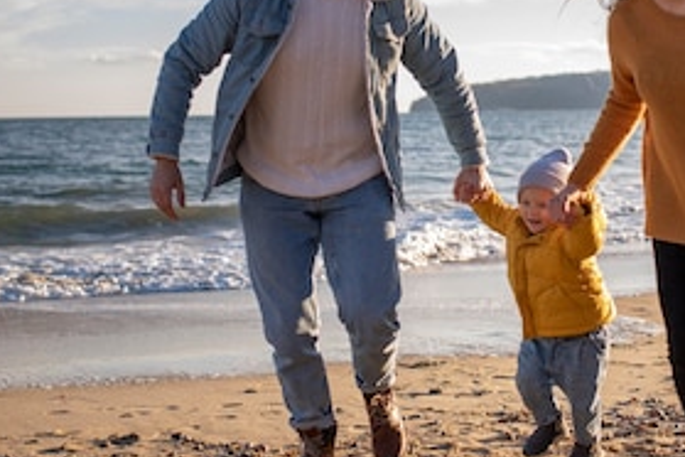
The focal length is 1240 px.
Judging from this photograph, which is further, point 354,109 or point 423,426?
point 423,426

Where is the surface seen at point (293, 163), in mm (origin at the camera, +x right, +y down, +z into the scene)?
(-169, -227, 4321)

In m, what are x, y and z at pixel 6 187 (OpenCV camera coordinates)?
(-6.43, -0.78, 24.20)

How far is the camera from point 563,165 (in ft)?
14.9

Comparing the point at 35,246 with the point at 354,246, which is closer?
the point at 354,246

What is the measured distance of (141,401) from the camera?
6.04m

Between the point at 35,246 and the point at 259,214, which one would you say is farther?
the point at 35,246

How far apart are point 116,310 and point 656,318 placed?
3855mm

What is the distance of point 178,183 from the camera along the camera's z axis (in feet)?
14.5

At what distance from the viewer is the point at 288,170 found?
433 centimetres

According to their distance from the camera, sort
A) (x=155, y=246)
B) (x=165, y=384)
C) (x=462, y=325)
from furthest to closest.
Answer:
(x=155, y=246) → (x=462, y=325) → (x=165, y=384)

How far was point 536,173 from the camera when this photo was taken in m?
4.46

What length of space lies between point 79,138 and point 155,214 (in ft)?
107

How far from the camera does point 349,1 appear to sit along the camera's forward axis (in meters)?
4.30

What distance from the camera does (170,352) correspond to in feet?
24.3

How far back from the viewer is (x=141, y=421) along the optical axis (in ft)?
18.3

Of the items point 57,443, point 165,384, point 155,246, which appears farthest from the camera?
point 155,246

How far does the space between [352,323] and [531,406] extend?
2.62 feet

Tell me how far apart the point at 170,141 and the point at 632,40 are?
161cm

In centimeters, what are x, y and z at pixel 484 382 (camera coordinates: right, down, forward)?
(71, 76, 616)

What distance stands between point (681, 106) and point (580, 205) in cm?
72

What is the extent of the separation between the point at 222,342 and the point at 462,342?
1474 mm

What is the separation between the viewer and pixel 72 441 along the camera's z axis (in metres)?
5.23
